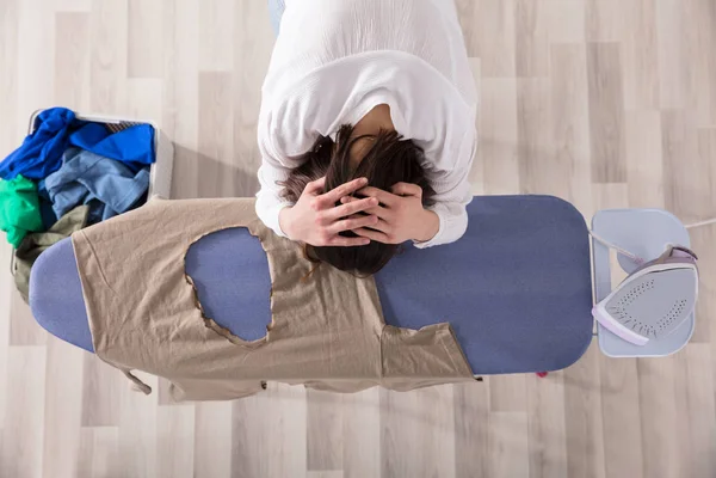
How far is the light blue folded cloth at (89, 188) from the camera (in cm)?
166.3
